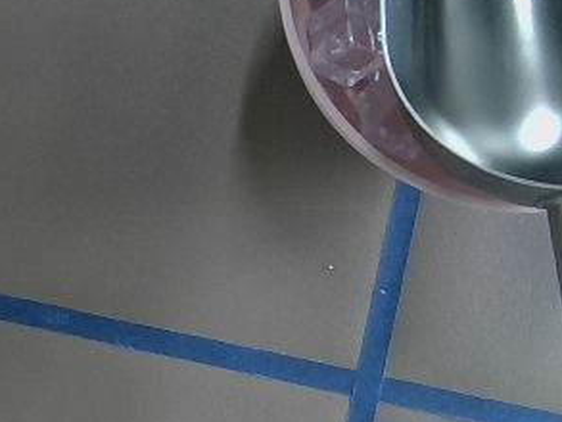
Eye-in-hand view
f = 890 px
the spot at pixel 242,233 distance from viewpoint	13.3 inches
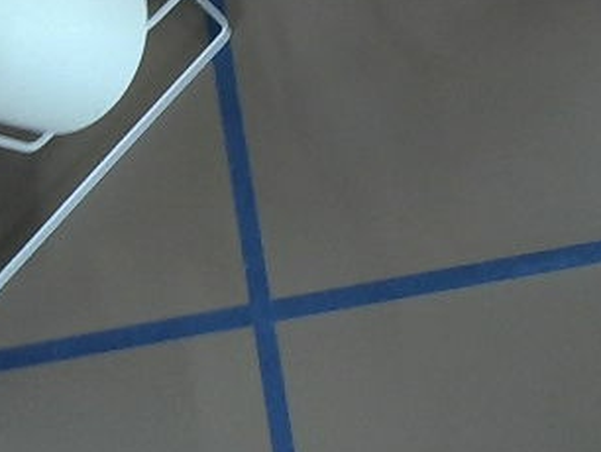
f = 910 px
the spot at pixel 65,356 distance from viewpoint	16.6 inches
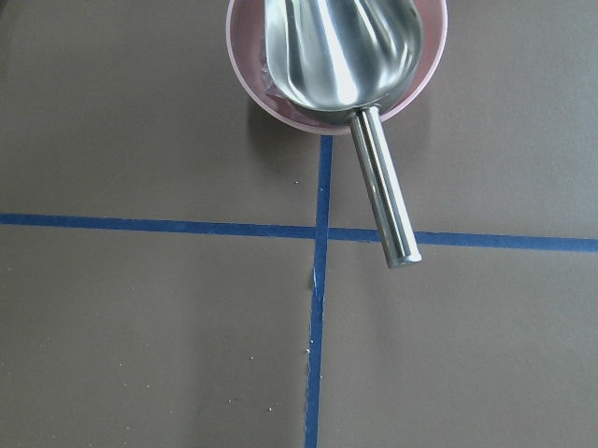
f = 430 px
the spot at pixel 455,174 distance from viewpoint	13.6 inches
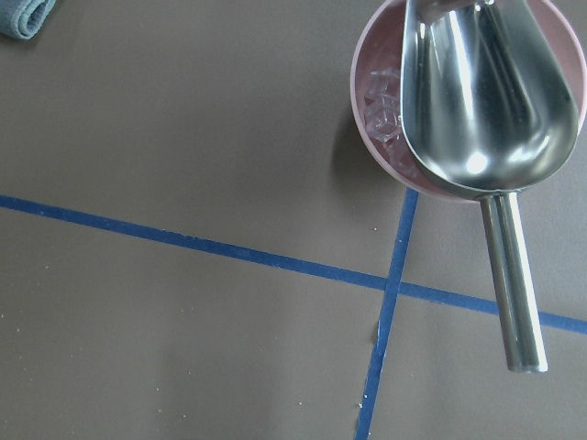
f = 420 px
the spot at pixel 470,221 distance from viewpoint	13.1 inches
